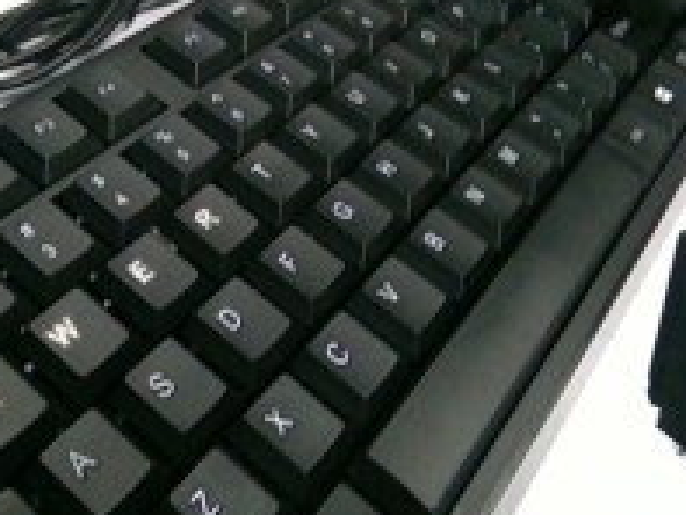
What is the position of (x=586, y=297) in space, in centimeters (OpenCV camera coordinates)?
(5.2, 0.8, 17.6)

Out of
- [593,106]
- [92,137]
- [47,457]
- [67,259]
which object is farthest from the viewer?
[593,106]

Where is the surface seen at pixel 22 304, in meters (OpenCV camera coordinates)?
(-0.058, 0.009, 0.129)

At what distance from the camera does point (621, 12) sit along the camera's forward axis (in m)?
0.254

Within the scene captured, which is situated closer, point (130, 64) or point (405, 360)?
point (405, 360)

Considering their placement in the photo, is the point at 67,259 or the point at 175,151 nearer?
the point at 67,259

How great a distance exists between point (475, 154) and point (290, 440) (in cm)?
9.5

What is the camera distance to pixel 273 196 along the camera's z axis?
0.160 meters

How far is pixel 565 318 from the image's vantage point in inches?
6.79

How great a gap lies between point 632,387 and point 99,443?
119mm

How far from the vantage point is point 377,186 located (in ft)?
0.568

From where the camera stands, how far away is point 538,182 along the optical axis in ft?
0.620

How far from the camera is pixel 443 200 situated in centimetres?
17.7

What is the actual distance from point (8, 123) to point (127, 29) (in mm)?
74

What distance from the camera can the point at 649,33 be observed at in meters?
0.249

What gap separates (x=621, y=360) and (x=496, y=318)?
41mm

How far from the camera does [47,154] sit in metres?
0.147

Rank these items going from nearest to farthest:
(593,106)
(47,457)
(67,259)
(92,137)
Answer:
(47,457) → (67,259) → (92,137) → (593,106)

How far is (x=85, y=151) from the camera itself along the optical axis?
0.155 m

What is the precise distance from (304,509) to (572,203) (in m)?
0.101

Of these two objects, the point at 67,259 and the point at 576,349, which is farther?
the point at 576,349

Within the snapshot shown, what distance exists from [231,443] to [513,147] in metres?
0.105

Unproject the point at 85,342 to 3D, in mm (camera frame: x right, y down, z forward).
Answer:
(-45, 15, 127)
